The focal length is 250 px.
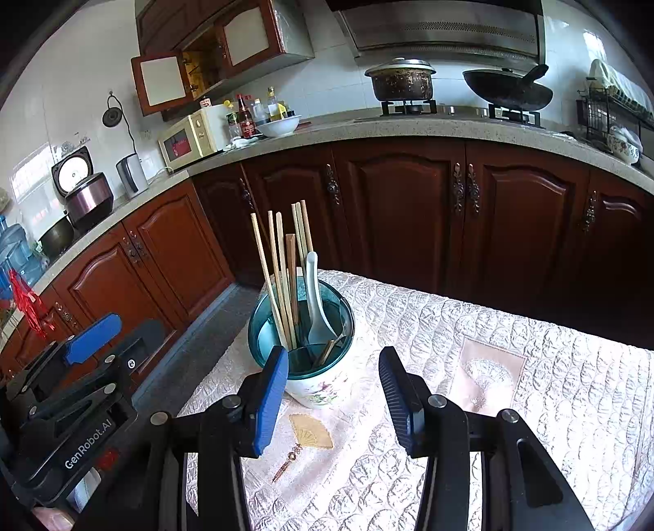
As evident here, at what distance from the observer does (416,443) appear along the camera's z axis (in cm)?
6.8

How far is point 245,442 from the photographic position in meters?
0.066

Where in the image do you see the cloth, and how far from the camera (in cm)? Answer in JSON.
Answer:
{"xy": [489, 378], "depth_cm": 28.0}

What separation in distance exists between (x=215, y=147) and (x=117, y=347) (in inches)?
54.22

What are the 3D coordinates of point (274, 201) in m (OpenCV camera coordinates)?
(-0.214, -0.349, 0.933)

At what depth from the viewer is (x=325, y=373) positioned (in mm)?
242

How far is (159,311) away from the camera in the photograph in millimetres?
1025

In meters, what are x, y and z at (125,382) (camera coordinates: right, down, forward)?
(-0.101, 0.046, 0.089)

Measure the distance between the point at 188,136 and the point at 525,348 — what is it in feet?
5.348

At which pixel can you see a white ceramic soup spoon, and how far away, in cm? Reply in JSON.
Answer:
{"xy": [315, 302], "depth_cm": 28.9}

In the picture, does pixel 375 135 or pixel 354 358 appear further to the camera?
pixel 375 135

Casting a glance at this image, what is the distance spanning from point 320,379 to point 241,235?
106.8cm

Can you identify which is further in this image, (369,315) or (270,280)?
(369,315)

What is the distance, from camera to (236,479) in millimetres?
50

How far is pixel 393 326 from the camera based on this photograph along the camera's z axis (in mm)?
369

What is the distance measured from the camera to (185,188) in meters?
1.028

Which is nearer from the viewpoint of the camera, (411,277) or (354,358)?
(354,358)

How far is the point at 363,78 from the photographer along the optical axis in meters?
0.888

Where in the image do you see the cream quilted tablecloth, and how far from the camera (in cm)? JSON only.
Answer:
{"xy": [531, 388], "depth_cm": 24.1}

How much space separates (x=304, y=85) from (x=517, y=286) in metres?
1.375
